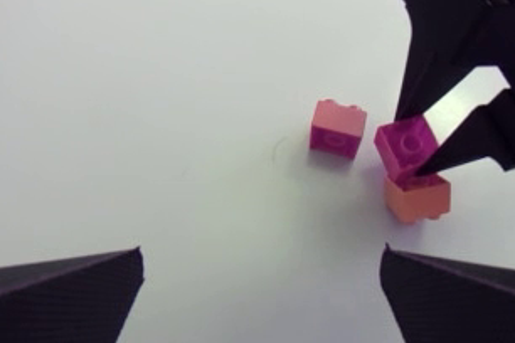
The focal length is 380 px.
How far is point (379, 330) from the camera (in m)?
0.203
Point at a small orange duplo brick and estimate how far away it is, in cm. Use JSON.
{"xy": [419, 199], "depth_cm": 20.0}
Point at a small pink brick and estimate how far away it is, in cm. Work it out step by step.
Pixel: (337, 126)
Edge pixels: (312, 122), (362, 134)
Span in the image = √((362 - 312)² + (134 - 122)²) = 51 px
True span ≈ 3.1 cm
Depth = focal length · true span / span in the image = 380 · 3.1 / 51 = 23.1 cm
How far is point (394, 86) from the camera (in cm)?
26.9
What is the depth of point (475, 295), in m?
0.063
